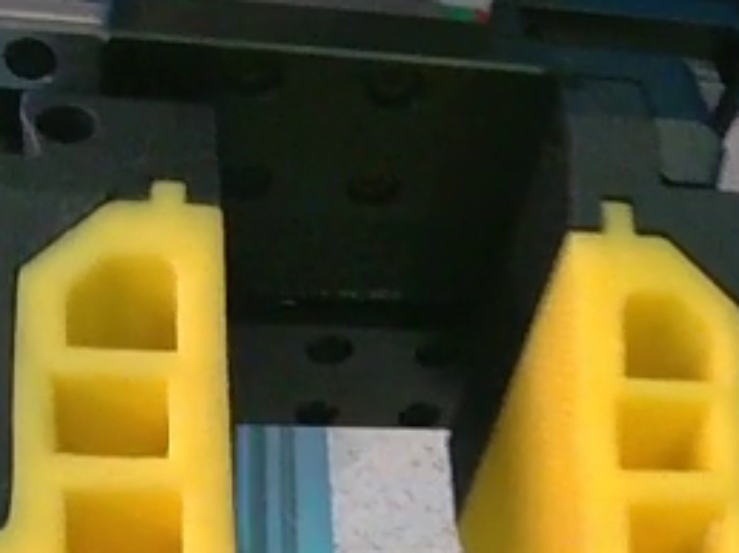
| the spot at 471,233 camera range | 14.8 cm |
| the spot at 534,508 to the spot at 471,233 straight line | 4.0 cm |
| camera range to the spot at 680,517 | 11.0 cm |
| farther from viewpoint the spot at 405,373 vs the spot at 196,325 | the spot at 405,373 |
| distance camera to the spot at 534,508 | 12.5 cm |
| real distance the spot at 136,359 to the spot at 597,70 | 6.6 cm |
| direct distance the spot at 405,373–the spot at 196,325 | 5.9 cm |
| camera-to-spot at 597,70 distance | 13.7 cm |
